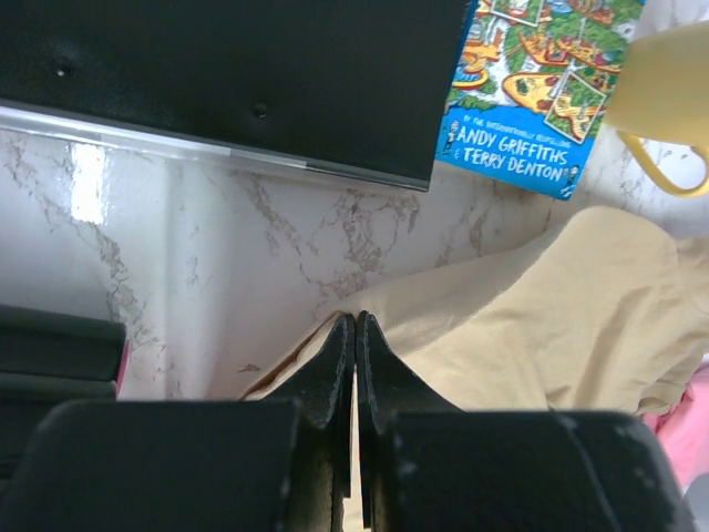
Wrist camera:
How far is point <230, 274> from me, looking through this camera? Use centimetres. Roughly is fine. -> Approx. 29 centimetres.
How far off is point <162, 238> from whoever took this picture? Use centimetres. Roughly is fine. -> Approx. 26 centimetres.
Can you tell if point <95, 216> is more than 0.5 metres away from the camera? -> No.
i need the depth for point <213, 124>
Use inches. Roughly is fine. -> Approx. 9 inches.
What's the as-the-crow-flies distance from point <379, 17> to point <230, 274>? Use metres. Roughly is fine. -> Approx. 0.18 metres.
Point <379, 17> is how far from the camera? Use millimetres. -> Approx. 242 millimetres.
